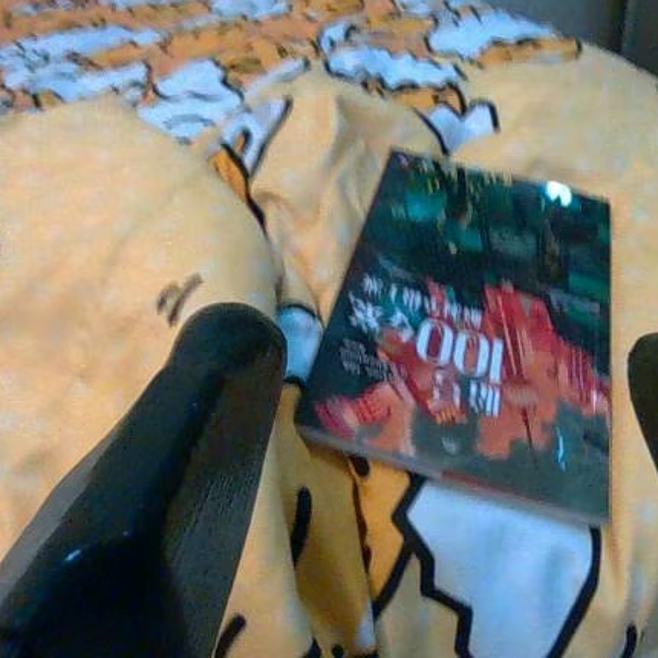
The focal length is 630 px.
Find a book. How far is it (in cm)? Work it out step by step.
Pixel: (481, 329)
Edges: (343, 285), (609, 363)
Size in pixels = √((609 − 343)² + (363 − 285)²) = 277 px
Physical size ≈ 13.8 cm
Depth = focal length × physical size / size in pixels = 630 × 13.8 / 277 = 31.4 cm
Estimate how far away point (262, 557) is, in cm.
19.9
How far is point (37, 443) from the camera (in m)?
0.27
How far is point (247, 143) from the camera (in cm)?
39.9
